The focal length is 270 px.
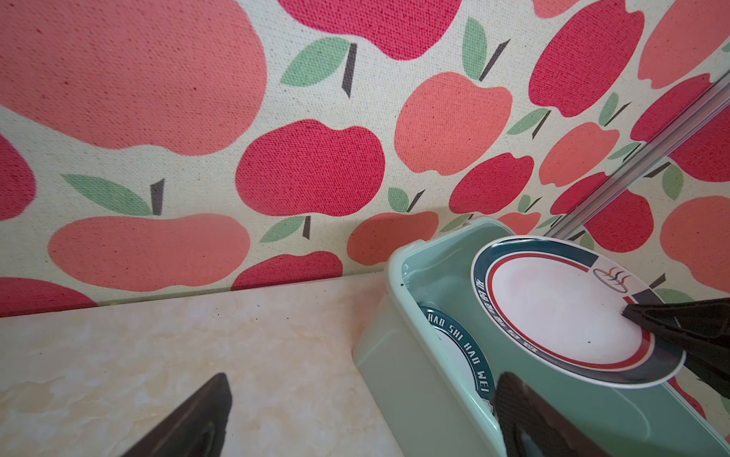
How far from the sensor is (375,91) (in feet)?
0.952

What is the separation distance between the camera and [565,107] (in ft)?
1.399

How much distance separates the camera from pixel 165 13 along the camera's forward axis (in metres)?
0.189

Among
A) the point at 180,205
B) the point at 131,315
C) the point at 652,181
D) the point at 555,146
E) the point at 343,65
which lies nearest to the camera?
the point at 343,65

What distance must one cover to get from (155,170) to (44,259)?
150 millimetres

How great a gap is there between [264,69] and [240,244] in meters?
0.211

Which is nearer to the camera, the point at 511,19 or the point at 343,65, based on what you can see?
the point at 343,65

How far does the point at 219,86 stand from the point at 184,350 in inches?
11.22

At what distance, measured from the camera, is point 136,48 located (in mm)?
195

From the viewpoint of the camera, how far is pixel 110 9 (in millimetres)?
177

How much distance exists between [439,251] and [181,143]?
299mm

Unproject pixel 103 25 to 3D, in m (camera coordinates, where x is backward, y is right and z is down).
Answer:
(-0.181, -0.175, -0.126)

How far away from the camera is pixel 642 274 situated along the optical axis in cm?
61.7

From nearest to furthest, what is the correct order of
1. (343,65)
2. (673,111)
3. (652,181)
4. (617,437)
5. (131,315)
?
(343,65) < (131,315) < (617,437) < (673,111) < (652,181)

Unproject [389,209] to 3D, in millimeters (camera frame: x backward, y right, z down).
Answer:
(-434, 38, -29)

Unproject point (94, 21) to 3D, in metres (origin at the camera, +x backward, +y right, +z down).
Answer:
(-0.178, -0.178, -0.127)

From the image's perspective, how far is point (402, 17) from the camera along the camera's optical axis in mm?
251

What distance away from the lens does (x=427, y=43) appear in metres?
0.277

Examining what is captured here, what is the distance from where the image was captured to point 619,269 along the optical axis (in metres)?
0.305

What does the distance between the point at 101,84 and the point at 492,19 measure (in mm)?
355

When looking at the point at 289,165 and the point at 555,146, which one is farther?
the point at 555,146

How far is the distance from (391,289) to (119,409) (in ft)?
0.986
